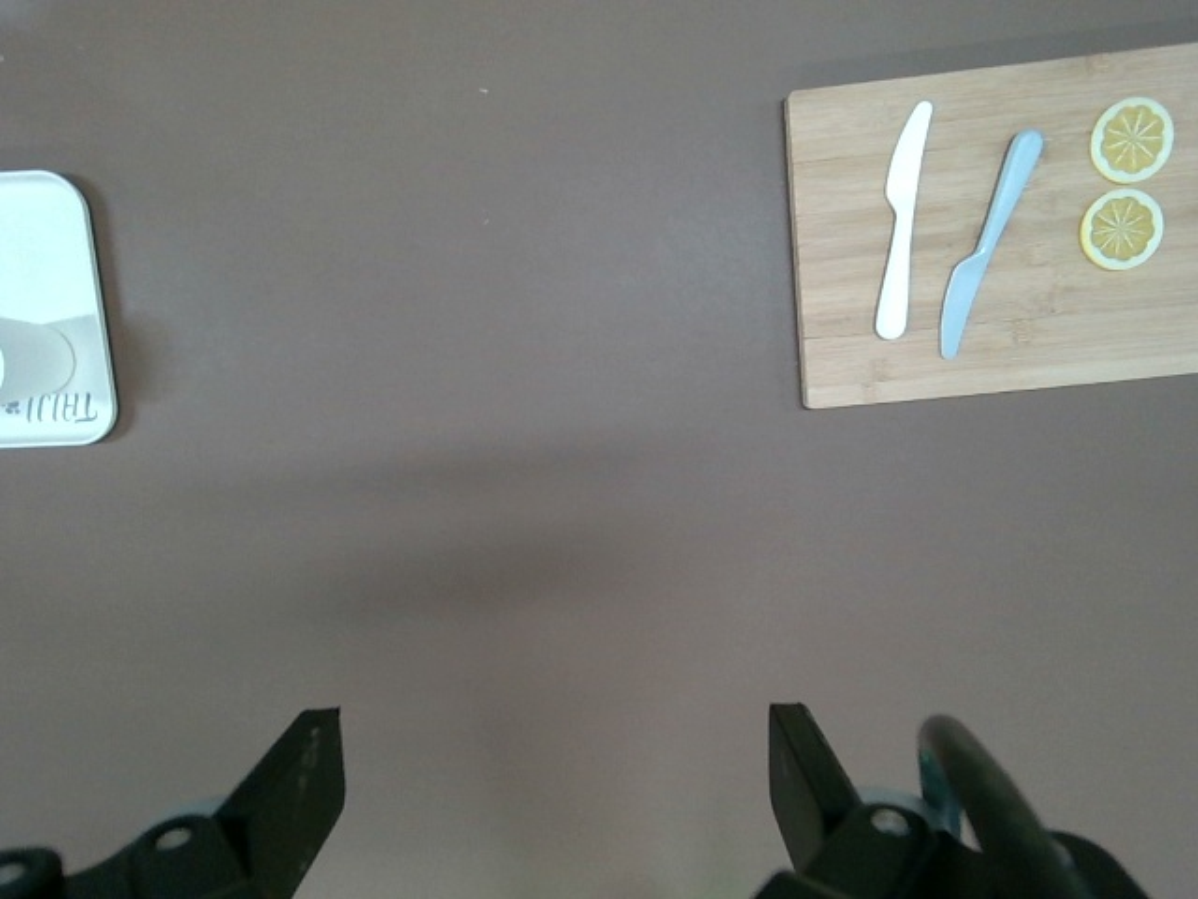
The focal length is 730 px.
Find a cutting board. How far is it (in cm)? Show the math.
Position in the image: (1054, 319)
Endpoints: (986, 70), (1015, 387)
Size in the image = √((1015 - 986)² + (387 - 70)²) = 318 px
Real size ≈ 23.5 cm
Depth = focal length · real size / size in the image = 730 · 23.5 / 318 = 53.9 cm
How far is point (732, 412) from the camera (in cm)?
58.5
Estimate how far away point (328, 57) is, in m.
0.556
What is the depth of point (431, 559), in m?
0.615
